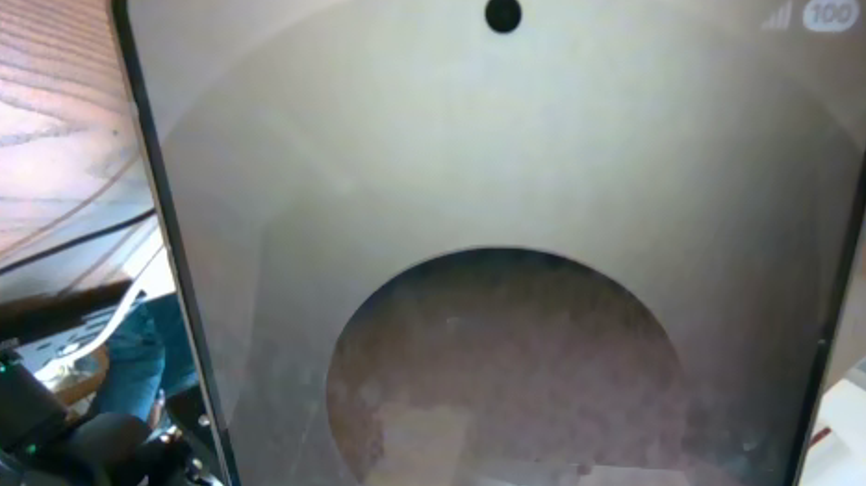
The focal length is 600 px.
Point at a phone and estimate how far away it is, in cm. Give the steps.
Location: (512, 184)
Edges: (188, 317), (837, 317)
Size in the image = 837 - 188 = 649 px
Physical size ≈ 7.8 cm
Distance = focal length × physical size / size in the image = 600 × 7.8 / 649 = 7.2 cm
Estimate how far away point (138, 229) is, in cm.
51.6
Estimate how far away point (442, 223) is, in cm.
6.9
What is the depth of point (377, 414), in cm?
7.9
